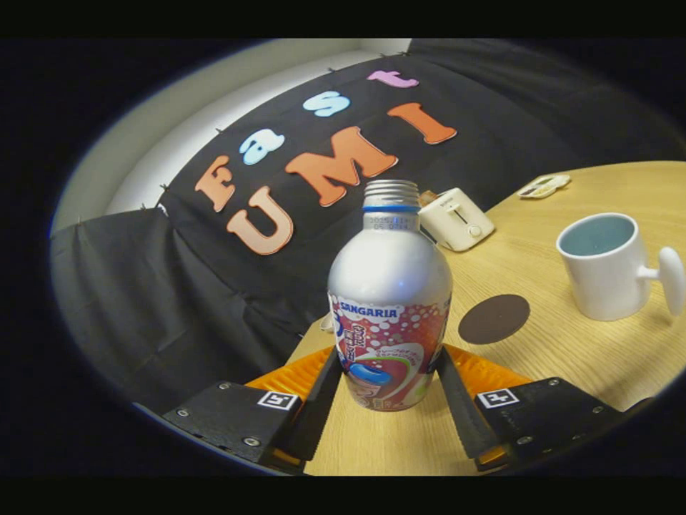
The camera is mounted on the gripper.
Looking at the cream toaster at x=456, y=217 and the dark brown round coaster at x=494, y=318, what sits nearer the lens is the dark brown round coaster.
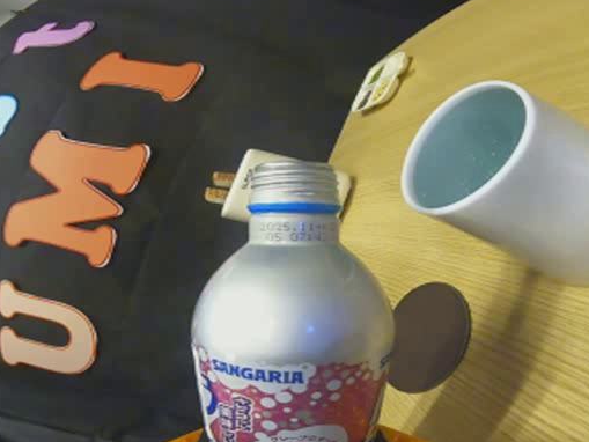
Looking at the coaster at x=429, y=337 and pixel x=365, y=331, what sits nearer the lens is pixel x=365, y=331.
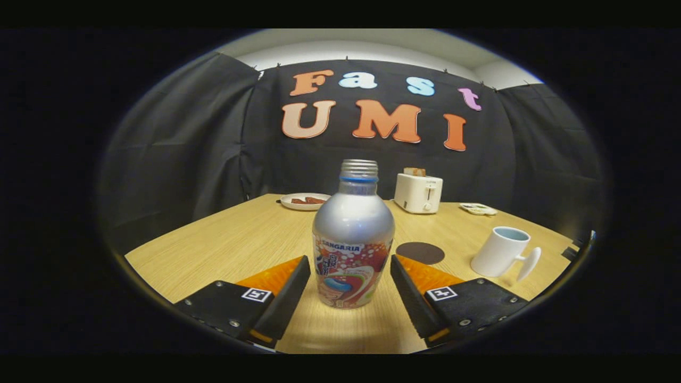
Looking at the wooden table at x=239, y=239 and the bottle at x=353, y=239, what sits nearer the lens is the bottle.
